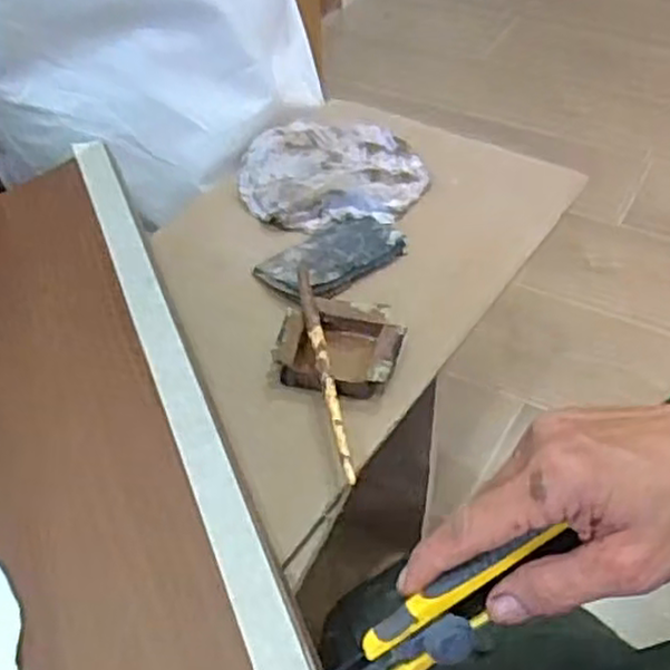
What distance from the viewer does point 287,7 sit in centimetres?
85.4

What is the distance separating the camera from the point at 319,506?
526 millimetres

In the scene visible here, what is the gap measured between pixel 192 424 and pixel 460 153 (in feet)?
1.539

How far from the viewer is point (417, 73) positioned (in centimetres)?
165.3

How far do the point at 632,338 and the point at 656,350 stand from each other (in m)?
0.035

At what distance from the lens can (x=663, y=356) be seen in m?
1.113

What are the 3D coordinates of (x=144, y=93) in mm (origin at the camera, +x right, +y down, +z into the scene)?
(-174, -220, 749)

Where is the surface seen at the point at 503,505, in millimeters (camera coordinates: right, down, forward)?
(67, 68, 318)

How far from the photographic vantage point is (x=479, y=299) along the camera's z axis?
677mm

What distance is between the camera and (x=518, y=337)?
3.633 ft

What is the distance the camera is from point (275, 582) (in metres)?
0.392

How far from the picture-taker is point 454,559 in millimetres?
328

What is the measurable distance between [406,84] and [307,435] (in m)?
1.215

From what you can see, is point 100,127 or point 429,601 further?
point 100,127

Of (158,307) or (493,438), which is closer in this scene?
(158,307)

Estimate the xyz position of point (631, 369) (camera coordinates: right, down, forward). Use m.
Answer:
(0.403, 0.048, 1.099)

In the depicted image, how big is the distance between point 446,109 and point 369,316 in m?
1.061

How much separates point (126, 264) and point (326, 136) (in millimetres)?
328

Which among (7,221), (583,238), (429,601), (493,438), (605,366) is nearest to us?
(429,601)

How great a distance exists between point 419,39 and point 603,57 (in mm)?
373

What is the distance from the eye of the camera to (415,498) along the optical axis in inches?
32.94

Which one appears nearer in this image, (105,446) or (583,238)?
(105,446)

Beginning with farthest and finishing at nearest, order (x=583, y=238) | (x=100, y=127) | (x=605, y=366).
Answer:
(x=583, y=238)
(x=605, y=366)
(x=100, y=127)
